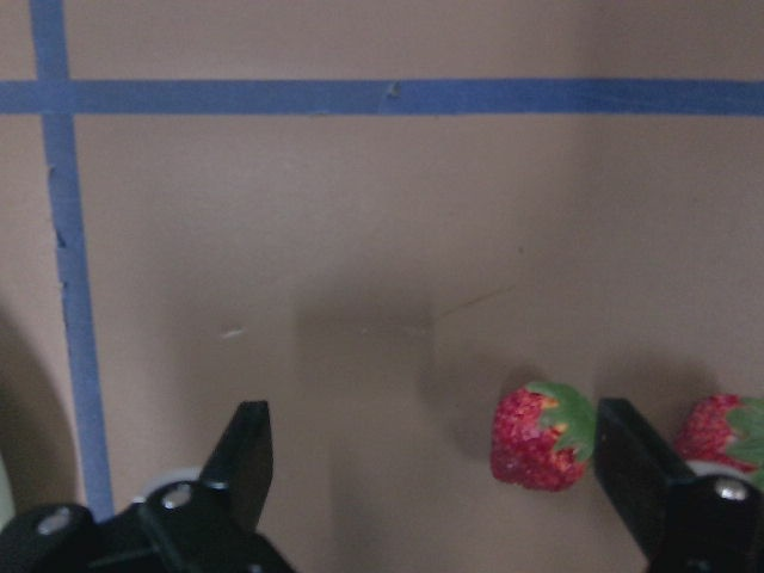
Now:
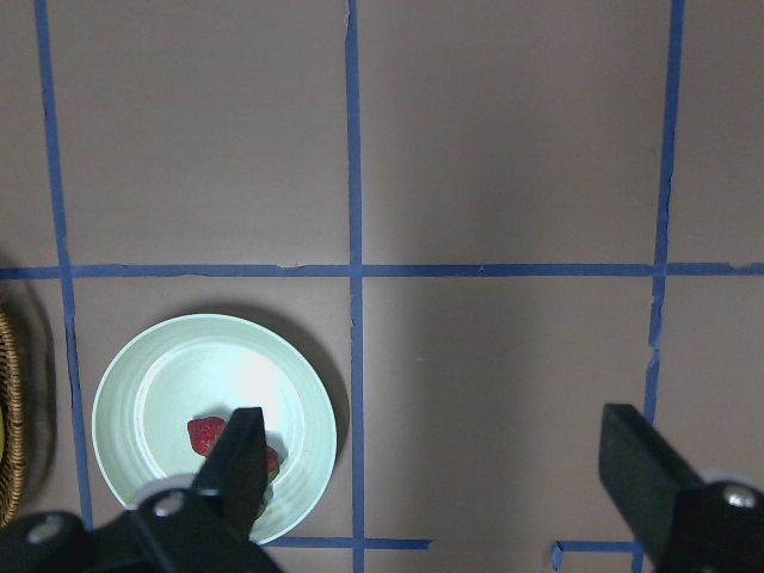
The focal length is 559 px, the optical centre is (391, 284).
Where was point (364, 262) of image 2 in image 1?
[76, 73]
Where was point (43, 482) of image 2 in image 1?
out of view
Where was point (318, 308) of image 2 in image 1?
out of view
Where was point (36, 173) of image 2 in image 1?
out of view
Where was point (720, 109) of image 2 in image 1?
out of view
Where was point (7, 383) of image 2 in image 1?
out of view
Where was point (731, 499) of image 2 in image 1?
on the gripper
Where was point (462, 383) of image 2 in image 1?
[344, 393]
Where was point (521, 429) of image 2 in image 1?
[485, 497]
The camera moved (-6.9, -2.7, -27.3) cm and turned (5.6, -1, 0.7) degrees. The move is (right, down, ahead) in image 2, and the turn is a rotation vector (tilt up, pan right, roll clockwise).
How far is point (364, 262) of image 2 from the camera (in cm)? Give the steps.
Match in image 1: (76, 73)
Lens distortion: small
Without the rotation = (76, 73) rotated by (-5.6, 1, -0.7) degrees = (96, 139)
Disparity in x = 96 - 364 = -268 px
Pixels from centre = 96 - 391 = -295 px
Depth = (focal length × move right - pixels from centre × move ahead) / disparity = (559 × (-6.9) - (-295) × (-27.3)) / (-268) = (-3857.1 - 8053.5) / (-268) = -11910.6 / (-268) = 44.4 cm
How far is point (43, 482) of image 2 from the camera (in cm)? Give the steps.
Match in image 1: out of view, so can't triangulate
Estimated depth ≈ 48.2 cm
